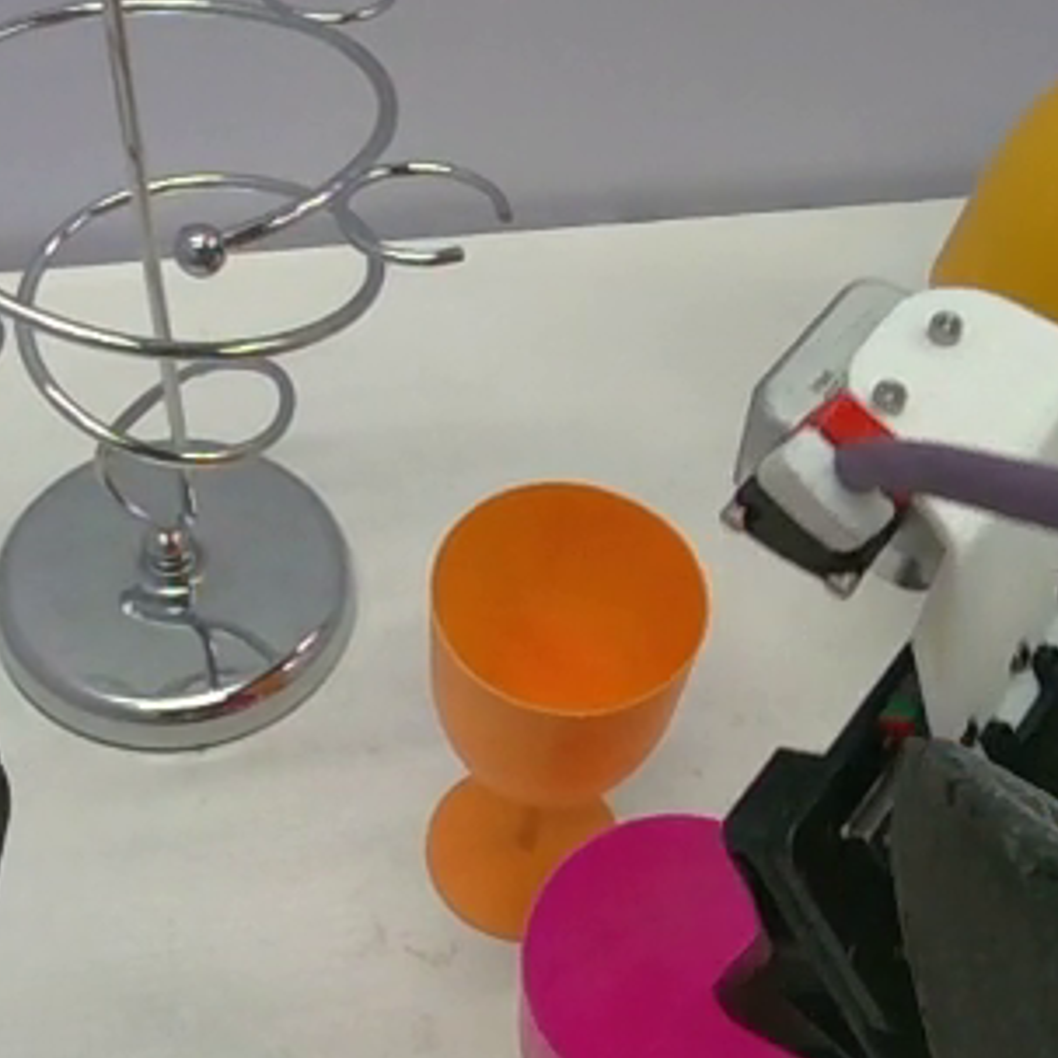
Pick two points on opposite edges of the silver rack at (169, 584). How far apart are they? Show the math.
Actual span ~ 30.4 cm
Opposite edges: (22, 16), (348, 630)
Span in pixels = sqrt((348 - 22)**2 + (630 - 16)**2) = 695 px
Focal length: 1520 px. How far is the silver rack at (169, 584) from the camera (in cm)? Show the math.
Depth = focal length * actual span / span in pixels = 1520 * 30.4 / 695 = 66.5 cm
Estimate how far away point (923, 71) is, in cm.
77.1
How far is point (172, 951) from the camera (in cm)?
54.2
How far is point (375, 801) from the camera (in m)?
0.584
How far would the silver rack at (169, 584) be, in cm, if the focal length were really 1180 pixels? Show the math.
Depth = focal length * actual span / span in pixels = 1180 * 30.4 / 695 = 51.6 cm
